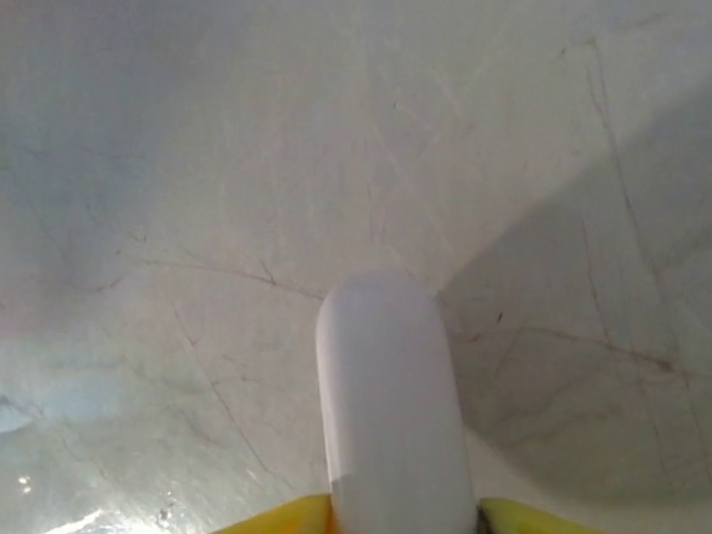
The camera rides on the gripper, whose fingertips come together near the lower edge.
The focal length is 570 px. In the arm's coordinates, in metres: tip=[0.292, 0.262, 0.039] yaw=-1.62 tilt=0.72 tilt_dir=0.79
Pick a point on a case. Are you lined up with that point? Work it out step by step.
Case: at (392, 440)
Spot straight below the gripper: (408, 527)
Gap right in the picture ≈ 0.004 m
Gap up in the picture ≈ 0.016 m
Picture right, in the arm's axes = (cos(yaw), sin(yaw)) = (cos(-1.62), sin(-1.62)) = (-0.049, -0.999)
Picture up, in the arm's axes = (-sin(yaw), cos(yaw)) = (0.999, -0.049)
Move = gap right × picture right + gap up × picture up = 0.004 × (-0.049, -0.999) + 0.016 × (0.999, -0.049) = (0.016, -0.005) m
Target = tip + move = (0.292, 0.262) + (0.016, -0.005) = (0.308, 0.257) m
Distance to move = √(0.016² + (-0.005)²) = 0.017 m
Lined up (within 0.02 m)? 0.017 < 0.02, so yes
